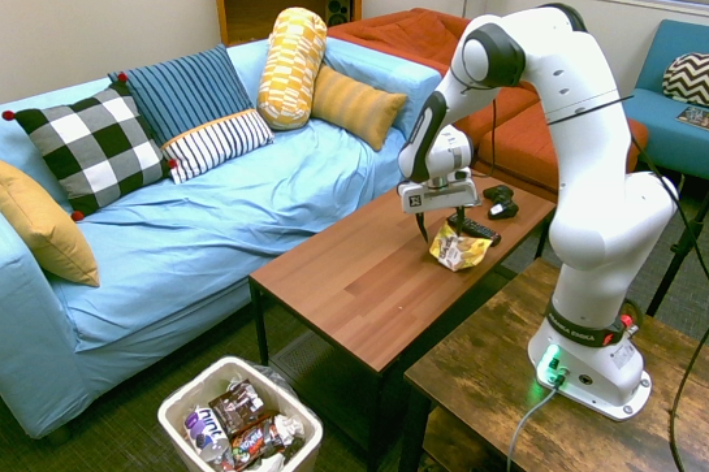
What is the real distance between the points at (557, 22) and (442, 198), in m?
0.597
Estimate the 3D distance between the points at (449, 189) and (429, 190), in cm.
5.3
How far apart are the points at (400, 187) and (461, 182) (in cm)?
15.8
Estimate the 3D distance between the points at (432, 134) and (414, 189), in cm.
27.6
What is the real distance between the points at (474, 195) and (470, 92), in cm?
40.2
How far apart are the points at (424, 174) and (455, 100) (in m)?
0.203
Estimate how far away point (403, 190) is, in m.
1.350
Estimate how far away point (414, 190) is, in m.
1.346
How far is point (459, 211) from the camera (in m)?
1.380
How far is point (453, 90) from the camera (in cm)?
102.7
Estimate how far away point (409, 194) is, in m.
1.350
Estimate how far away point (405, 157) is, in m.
1.187
